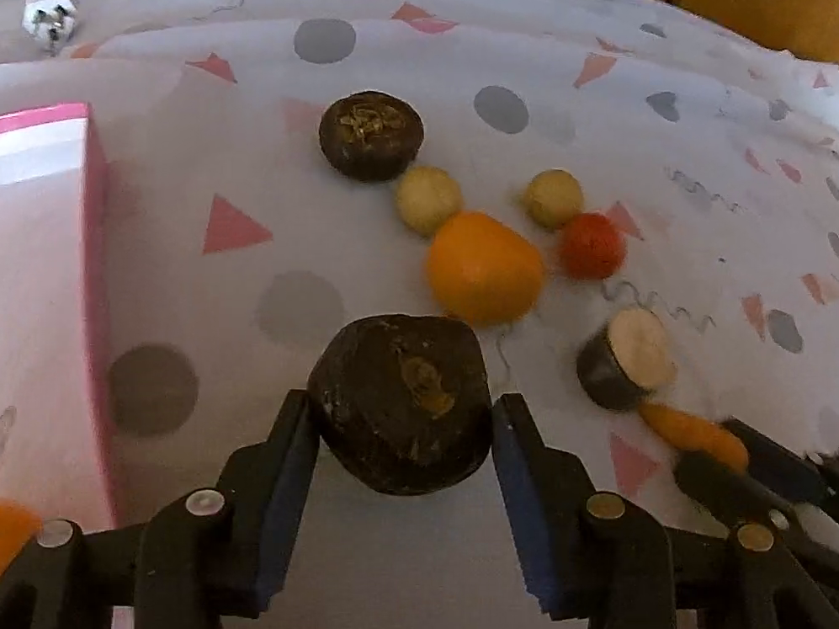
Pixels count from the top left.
Sweeping across the picture rightward, which of the dark brown round fruit located at 400,406 or the red tomato located at 591,246 gets touched last?
1. the red tomato 2. the dark brown round fruit
Answer: 1.
Would the lens need a shorter focus distance for the red tomato located at 591,246 than for the dark brown round fruit located at 400,406?
1. no 2. yes
Answer: 1.
Which direction, right or left, would a camera pan that heads away from the pink box located at 90,271?
1. right 2. left
Answer: 1.
With a gradient filter shading the upper part of the frame, which of the dark brown round fruit located at 400,406 or the red tomato located at 591,246 receives heavier shading?
1. the dark brown round fruit 2. the red tomato
Answer: 2.
If a cord tied at the lens exactly reached the dark brown round fruit located at 400,406, would it be too short for the red tomato located at 591,246?
1. yes 2. no
Answer: 1.
Which of the dark brown round fruit located at 400,406 or the red tomato located at 591,246 sits with a smaller gap to the image's upper border?
1. the red tomato 2. the dark brown round fruit
Answer: 1.
